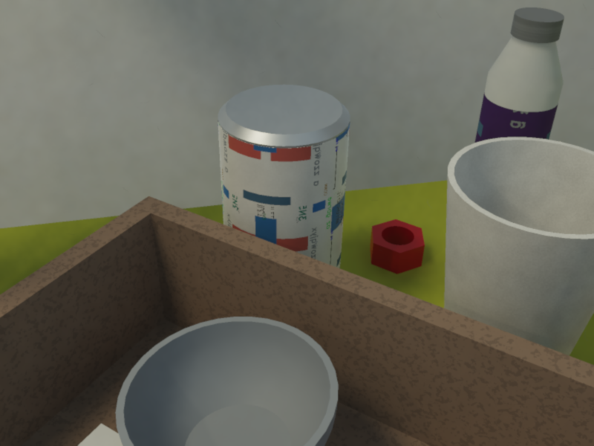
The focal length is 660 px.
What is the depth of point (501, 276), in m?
0.29
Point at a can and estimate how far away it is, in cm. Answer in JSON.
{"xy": [286, 167], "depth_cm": 31.0}
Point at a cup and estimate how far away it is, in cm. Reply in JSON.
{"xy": [515, 258], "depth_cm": 27.9}
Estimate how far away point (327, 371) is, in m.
0.26
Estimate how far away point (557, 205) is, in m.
0.34
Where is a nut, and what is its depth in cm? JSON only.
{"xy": [396, 253], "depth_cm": 40.9}
